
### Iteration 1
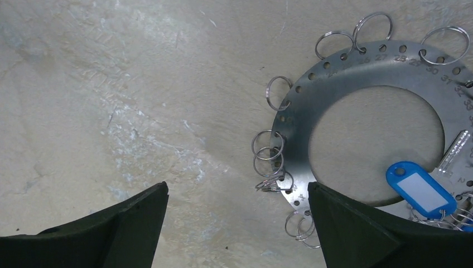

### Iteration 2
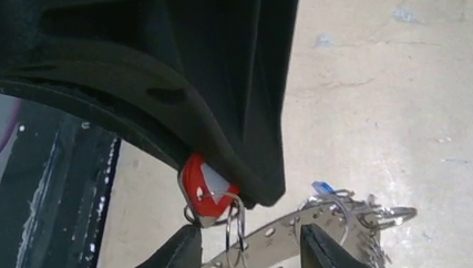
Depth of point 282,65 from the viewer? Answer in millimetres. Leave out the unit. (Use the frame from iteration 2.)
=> 155
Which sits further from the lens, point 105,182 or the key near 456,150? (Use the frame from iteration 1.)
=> point 105,182
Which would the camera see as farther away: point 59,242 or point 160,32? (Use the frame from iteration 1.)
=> point 160,32
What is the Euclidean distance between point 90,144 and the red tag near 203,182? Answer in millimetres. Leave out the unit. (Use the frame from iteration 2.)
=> 315
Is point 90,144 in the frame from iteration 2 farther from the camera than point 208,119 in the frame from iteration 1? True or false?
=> True.
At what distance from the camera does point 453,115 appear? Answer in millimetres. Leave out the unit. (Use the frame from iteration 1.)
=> 154
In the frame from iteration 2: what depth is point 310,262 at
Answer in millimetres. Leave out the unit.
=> 119
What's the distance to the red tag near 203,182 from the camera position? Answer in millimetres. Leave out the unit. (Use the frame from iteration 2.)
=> 139
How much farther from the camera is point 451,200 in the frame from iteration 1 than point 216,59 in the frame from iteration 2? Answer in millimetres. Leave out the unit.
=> 27
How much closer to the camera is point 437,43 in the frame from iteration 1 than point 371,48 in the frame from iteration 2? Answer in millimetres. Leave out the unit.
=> 242
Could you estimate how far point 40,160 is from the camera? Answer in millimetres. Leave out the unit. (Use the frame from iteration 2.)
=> 435
